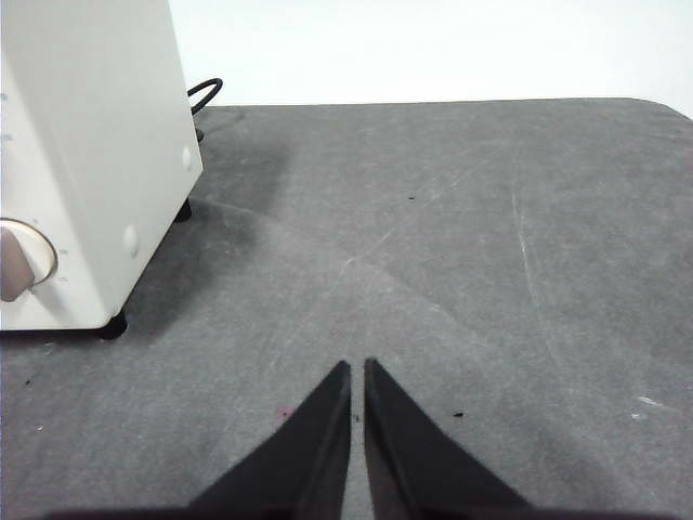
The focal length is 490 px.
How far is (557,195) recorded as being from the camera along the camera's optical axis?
0.448 metres

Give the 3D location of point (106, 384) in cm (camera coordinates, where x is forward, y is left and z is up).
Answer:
(27.0, 13.7, -6.9)

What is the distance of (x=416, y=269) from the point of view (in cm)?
35.6

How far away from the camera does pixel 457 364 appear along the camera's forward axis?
27.9cm

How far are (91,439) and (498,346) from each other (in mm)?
223

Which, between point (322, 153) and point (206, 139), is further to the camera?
point (206, 139)

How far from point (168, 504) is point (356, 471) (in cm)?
8.4

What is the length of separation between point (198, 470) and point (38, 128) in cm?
16.7

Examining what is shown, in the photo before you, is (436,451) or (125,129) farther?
(125,129)

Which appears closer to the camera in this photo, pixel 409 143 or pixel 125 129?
pixel 125 129

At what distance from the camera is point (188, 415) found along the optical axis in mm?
252

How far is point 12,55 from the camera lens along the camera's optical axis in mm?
191

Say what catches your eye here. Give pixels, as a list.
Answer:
- black power cable (217, 83)

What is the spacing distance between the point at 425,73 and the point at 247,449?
565mm

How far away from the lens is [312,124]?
0.620 meters

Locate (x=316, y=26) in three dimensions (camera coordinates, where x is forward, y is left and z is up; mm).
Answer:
(629, 50, 298)

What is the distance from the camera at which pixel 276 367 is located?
0.914ft

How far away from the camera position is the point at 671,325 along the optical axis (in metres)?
0.303
